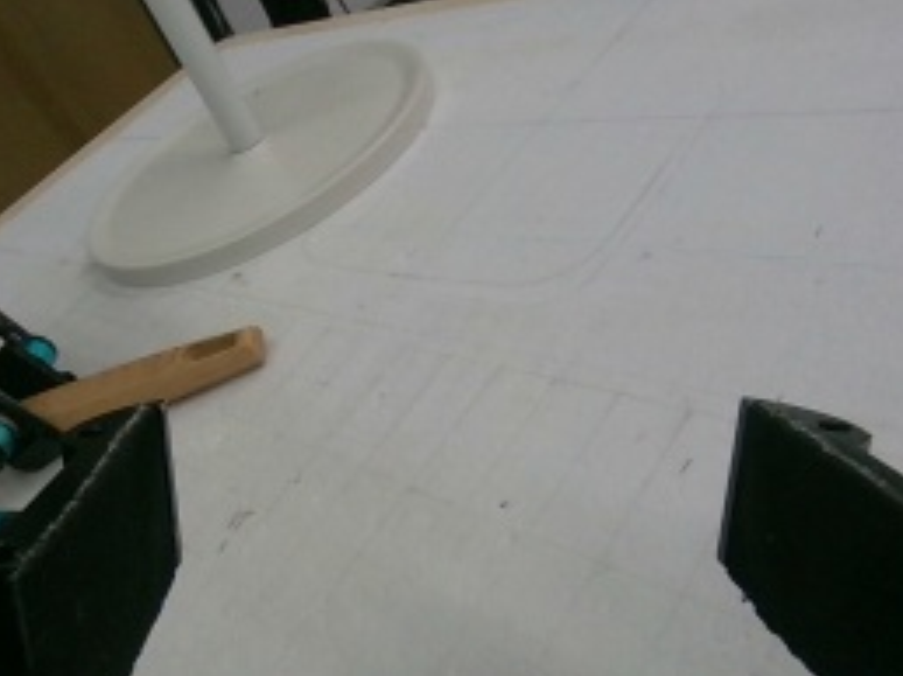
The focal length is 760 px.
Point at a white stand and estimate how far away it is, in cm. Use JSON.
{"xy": [264, 162], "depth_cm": 39.4}
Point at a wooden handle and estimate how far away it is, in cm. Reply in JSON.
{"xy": [173, 373], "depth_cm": 28.5}
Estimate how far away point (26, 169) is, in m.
1.808
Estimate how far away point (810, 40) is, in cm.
28.0
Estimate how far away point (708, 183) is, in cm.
24.8
